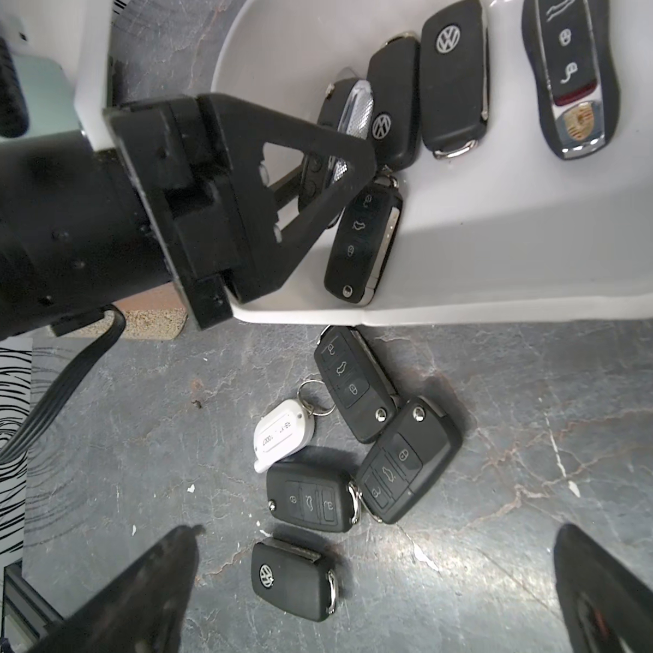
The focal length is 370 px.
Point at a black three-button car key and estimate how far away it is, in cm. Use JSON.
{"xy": [312, 495], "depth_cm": 21.5}
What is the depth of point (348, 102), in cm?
19.2
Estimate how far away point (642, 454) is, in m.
0.143
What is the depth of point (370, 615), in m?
0.209
